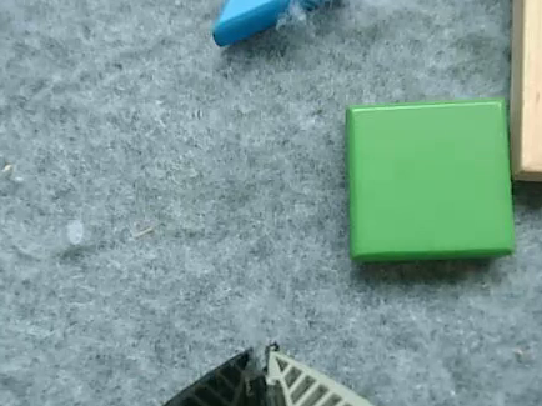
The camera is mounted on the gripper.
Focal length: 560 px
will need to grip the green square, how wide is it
Around 3.5 cm across.
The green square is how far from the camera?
I'd estimate 12.4 cm.
